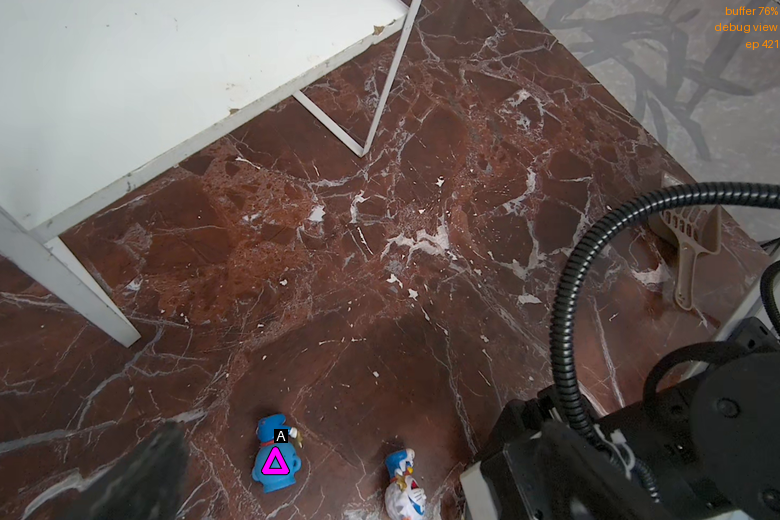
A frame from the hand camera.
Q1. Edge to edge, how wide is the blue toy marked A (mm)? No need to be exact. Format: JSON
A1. {"answer_mm": 29}

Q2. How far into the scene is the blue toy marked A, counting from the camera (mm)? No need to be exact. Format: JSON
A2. {"answer_mm": 254}

